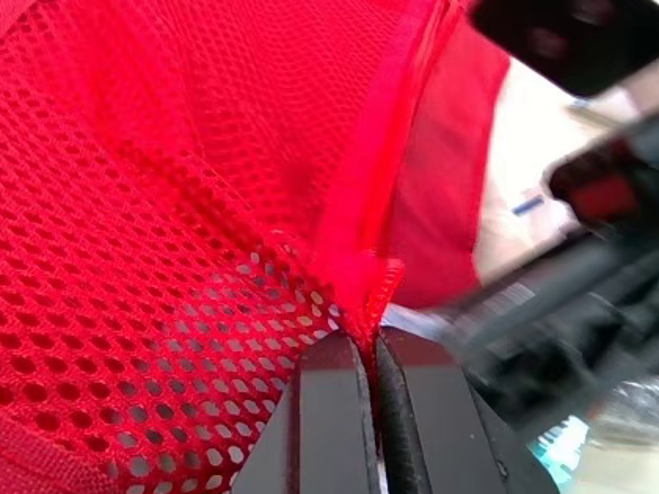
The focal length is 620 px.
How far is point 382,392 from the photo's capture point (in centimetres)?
8.3

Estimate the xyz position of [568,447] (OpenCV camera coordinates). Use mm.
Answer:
(58, 49, 147)

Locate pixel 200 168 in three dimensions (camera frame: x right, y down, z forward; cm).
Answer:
(-2.9, -1.7, 13.8)

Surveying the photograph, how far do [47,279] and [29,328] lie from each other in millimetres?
12

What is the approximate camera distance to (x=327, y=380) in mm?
75

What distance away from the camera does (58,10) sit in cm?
15.5

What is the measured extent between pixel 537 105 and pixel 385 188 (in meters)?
0.140

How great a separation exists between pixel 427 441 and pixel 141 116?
109 mm

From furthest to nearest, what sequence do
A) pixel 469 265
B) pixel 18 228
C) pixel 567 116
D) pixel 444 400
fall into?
pixel 567 116, pixel 469 265, pixel 18 228, pixel 444 400

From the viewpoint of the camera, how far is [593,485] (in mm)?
159

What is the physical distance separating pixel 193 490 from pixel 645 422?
12.6 cm

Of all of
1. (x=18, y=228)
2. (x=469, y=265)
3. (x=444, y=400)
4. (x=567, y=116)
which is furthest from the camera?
(x=567, y=116)

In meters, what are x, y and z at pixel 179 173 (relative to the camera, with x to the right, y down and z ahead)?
(-0.033, -0.016, 0.136)

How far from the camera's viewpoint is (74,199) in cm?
12.1

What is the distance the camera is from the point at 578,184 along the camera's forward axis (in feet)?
0.446

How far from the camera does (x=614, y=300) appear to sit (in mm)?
115

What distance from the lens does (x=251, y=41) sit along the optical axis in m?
0.184

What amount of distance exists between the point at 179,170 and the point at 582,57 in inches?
3.58

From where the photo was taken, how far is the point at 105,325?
0.101 m

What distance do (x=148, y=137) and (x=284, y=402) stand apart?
0.288 ft

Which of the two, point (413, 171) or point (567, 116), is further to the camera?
point (567, 116)

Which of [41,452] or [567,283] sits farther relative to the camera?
[567,283]
